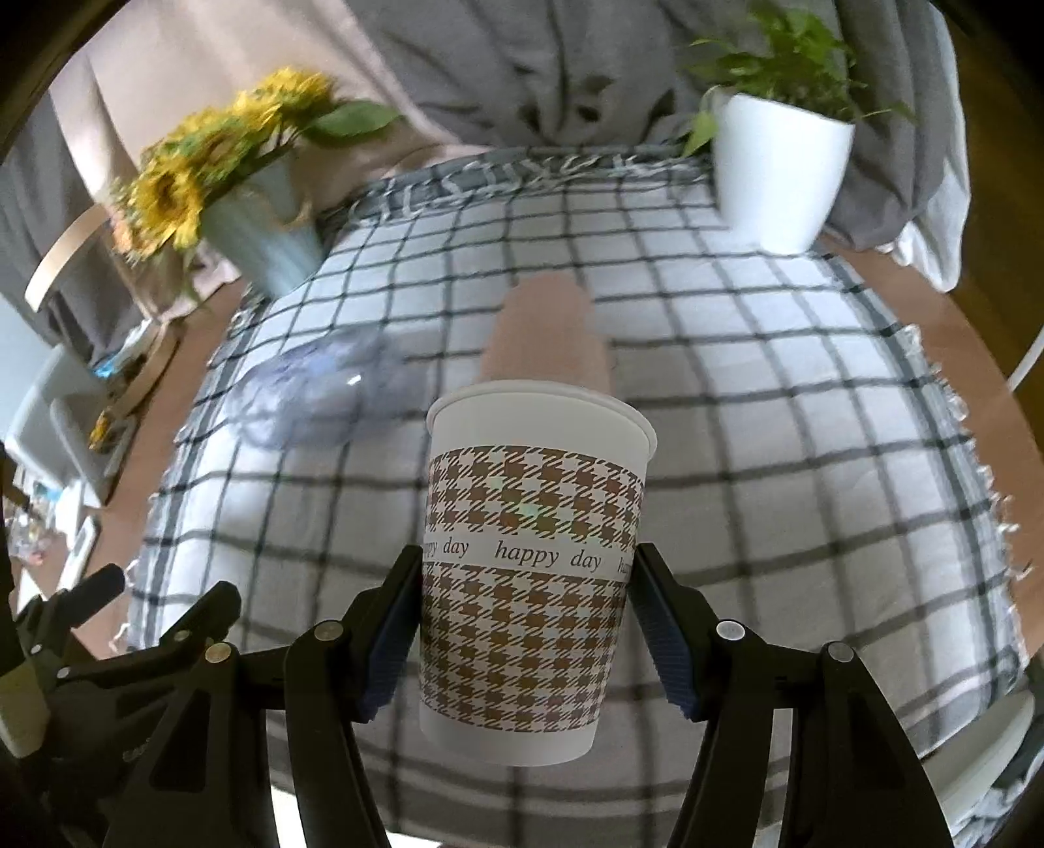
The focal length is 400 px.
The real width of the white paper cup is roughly 5.3 cm.
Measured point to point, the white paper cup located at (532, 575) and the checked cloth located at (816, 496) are 19.0 cm apart.
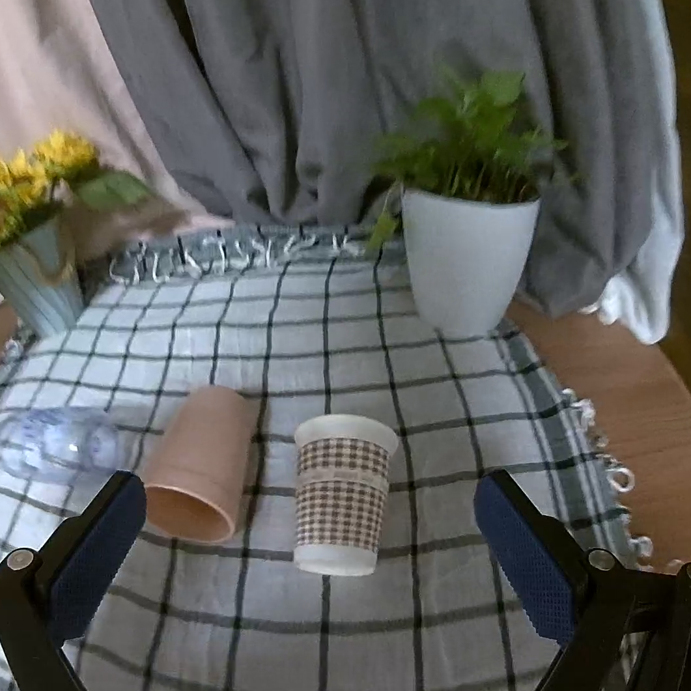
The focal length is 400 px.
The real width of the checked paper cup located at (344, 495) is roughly 5.9 cm.
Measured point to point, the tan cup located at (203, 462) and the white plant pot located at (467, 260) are 28.4 cm apart.
